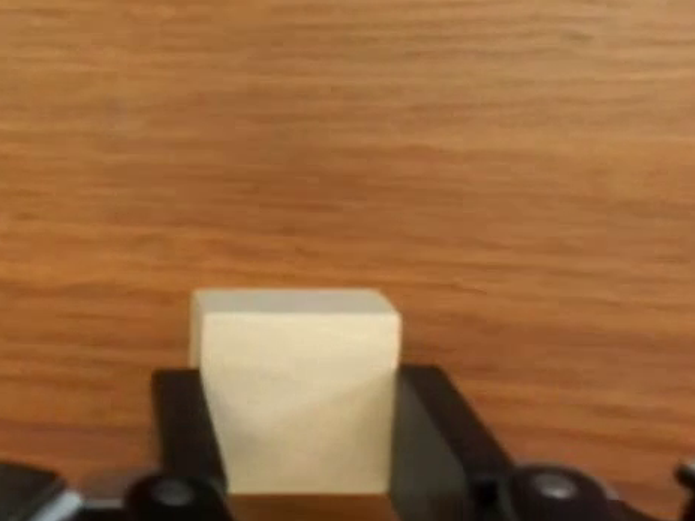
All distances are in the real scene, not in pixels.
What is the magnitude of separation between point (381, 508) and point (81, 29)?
11.6cm

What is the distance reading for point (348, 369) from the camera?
17.9 cm

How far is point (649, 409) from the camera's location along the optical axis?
0.753 ft

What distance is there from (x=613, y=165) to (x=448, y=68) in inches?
1.44

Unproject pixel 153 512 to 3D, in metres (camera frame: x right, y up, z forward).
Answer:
(-0.021, -0.028, 0.119)

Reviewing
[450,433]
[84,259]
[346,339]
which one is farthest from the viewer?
[84,259]

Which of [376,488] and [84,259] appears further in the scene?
[84,259]

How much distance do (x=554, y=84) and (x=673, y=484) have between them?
0.082 meters

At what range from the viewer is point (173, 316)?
22.5cm

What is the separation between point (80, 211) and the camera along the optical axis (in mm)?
223

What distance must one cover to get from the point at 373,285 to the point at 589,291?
41mm

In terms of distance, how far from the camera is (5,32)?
0.722 ft

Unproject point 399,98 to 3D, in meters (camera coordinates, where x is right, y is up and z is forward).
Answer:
(0.009, 0.032, 0.224)

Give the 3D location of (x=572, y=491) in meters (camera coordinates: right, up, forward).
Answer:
(0.026, -0.027, 0.134)

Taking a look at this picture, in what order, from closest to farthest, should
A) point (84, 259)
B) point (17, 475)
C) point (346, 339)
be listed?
point (17, 475) < point (346, 339) < point (84, 259)

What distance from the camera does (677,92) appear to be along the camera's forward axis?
0.226 meters

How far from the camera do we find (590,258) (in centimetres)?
22.7

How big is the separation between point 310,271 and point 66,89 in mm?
62

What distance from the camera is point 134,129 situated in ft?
0.730

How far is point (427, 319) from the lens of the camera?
227 millimetres

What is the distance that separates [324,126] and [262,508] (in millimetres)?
79

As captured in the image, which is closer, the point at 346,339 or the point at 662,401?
the point at 346,339

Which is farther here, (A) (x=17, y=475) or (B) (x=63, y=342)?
(B) (x=63, y=342)
